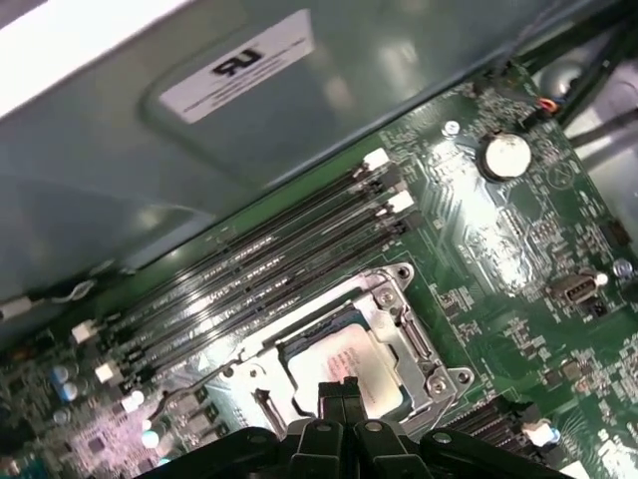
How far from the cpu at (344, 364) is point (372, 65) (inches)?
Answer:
Around 4.8 inches.
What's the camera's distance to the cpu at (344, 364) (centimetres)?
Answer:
I'd estimate 17.6 centimetres.
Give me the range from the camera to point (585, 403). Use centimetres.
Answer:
I'd estimate 18.0 centimetres.
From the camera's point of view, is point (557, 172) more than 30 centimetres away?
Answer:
No.
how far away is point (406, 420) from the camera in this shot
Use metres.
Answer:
It's 0.179 metres away.
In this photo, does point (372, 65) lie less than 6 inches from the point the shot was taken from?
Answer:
Yes.
